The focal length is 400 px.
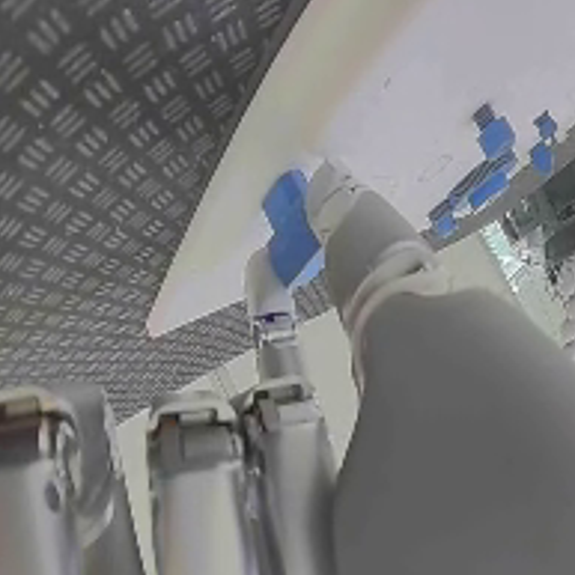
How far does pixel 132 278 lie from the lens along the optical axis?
0.139 metres

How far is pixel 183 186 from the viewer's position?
11.4 cm

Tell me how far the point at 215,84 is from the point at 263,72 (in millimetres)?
12

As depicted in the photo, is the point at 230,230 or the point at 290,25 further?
the point at 230,230

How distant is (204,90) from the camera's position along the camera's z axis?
0.089 meters

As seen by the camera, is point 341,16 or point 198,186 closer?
point 341,16

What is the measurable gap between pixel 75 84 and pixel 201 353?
0.730 ft

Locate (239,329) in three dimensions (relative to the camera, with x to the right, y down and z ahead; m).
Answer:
(-0.034, 0.023, 0.288)

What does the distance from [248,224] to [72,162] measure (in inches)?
3.17

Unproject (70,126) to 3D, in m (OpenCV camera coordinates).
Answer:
(-0.044, -0.026, 0.075)

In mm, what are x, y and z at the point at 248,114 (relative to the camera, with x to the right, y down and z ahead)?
(-11, -36, 103)

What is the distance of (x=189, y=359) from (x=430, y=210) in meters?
0.196

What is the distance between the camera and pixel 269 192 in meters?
0.138

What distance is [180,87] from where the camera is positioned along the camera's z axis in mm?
84

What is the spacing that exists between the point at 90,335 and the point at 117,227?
0.057 meters

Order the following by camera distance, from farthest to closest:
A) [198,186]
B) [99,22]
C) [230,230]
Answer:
[230,230] → [198,186] → [99,22]

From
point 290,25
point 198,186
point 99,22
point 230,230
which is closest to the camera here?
point 99,22

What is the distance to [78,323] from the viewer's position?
140mm

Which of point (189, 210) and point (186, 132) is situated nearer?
point (186, 132)

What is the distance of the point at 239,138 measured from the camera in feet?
0.356

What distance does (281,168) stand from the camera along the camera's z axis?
131 mm

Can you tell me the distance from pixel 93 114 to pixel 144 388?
21.2cm

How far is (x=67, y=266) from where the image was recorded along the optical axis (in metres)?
0.110
